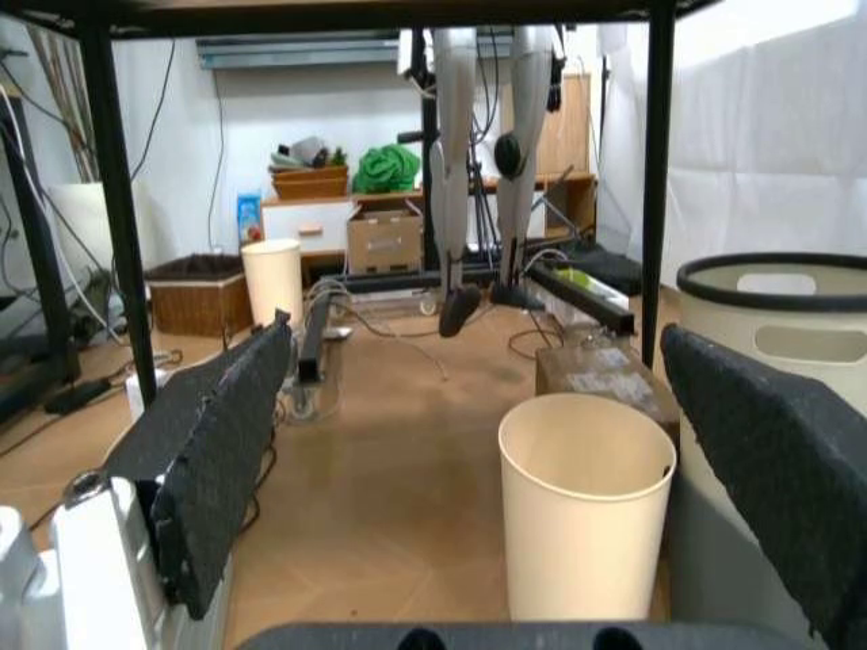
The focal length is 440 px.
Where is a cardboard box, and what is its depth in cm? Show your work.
Location: (384, 237)
Opposite edges: (349, 243), (421, 240)
Span in pixels = √((421 − 349)² + (243 − 240)²) = 72 px
Physical span ≈ 34.2 cm
Depth = focal length × physical span ÷ span in pixels = 440 × 34.2 ÷ 72 = 209.0 cm
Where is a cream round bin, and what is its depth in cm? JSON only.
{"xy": [588, 463], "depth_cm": 67.9}
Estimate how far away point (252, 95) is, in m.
2.356
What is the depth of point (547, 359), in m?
0.945
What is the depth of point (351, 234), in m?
2.078
